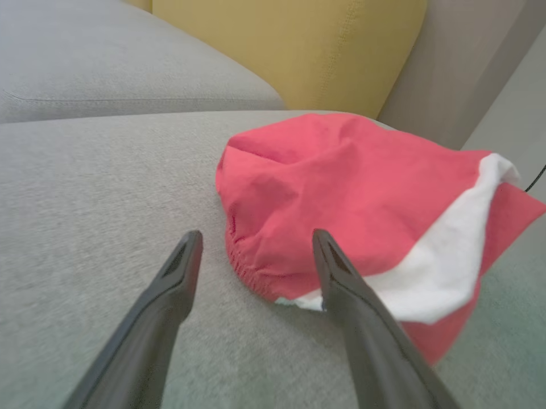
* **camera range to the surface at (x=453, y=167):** 149 mm.
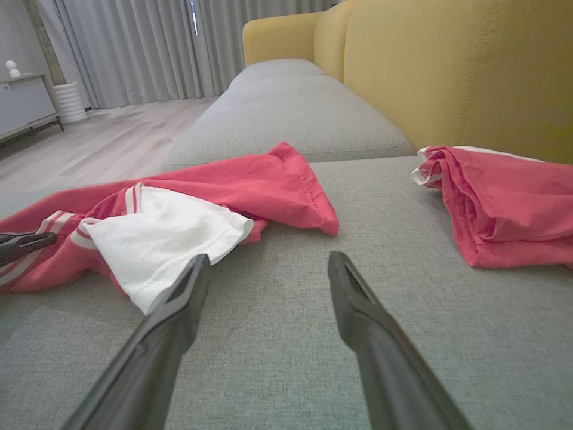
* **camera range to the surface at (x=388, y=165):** 423 mm.
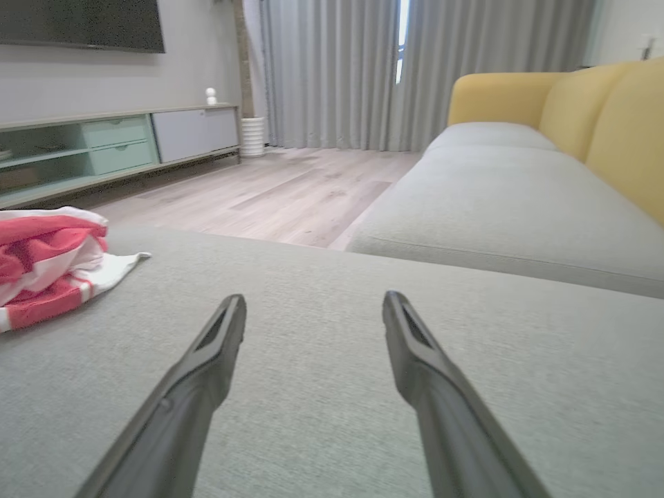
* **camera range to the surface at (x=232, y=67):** 3337 mm.
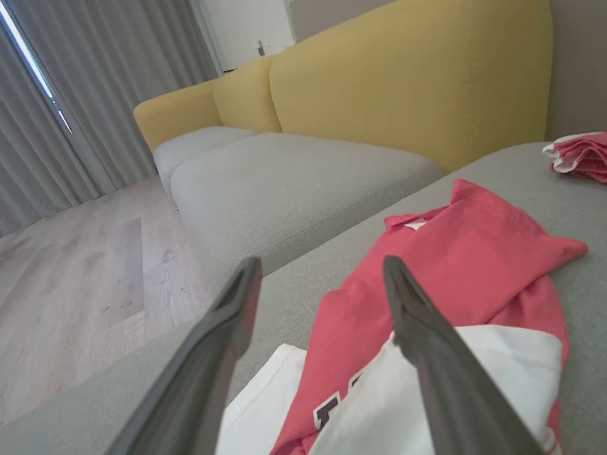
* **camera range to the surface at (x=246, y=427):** 215 mm.
